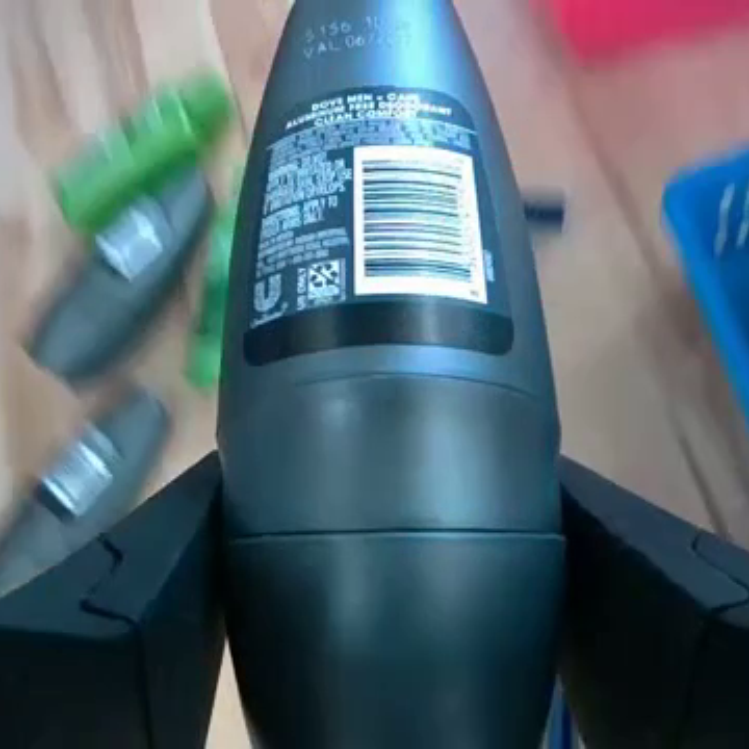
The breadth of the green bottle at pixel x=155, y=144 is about 3 centimeters.
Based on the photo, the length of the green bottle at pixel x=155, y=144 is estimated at 10 centimeters.
